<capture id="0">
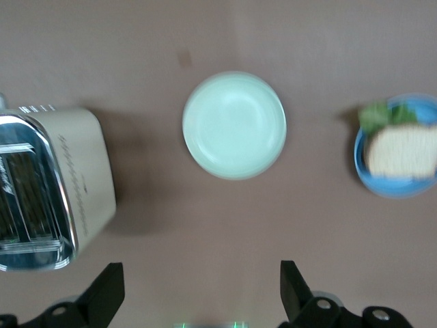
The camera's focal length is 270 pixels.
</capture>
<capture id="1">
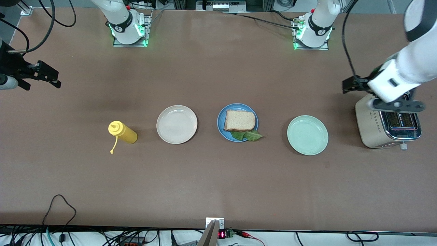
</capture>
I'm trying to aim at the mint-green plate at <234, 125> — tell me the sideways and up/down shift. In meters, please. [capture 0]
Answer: Right by 0.037 metres and up by 0.113 metres.
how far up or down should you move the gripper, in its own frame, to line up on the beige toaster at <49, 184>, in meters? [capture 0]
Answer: Up by 0.017 metres.
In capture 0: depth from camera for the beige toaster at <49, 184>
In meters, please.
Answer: 0.381 metres.
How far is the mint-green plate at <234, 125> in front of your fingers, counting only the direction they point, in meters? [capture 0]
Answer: 0.378 metres.
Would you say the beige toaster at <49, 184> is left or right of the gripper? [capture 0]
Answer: Left.
